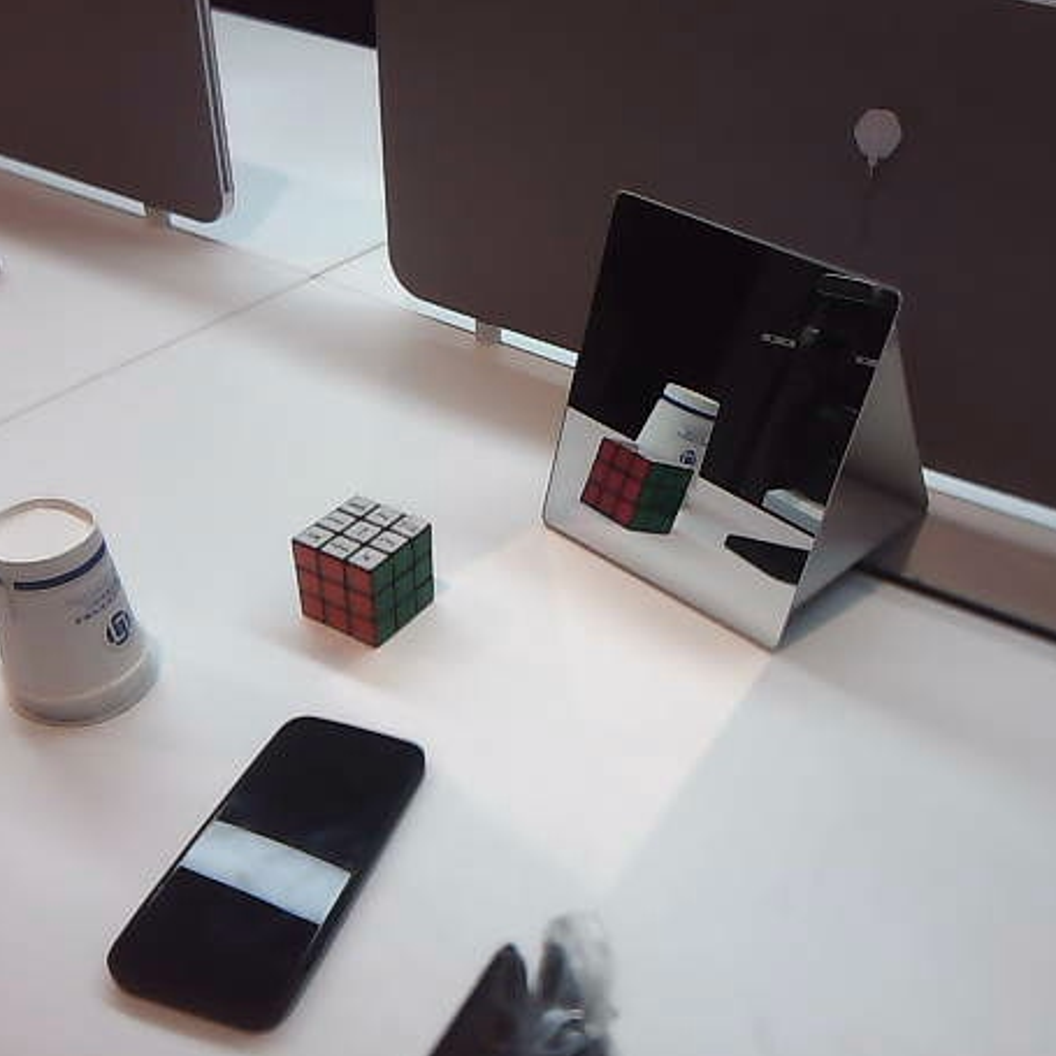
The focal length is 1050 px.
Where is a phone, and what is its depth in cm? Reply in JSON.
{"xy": [268, 869], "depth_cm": 48.6}
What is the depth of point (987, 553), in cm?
75.5
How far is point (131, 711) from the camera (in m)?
0.566
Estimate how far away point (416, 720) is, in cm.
58.1
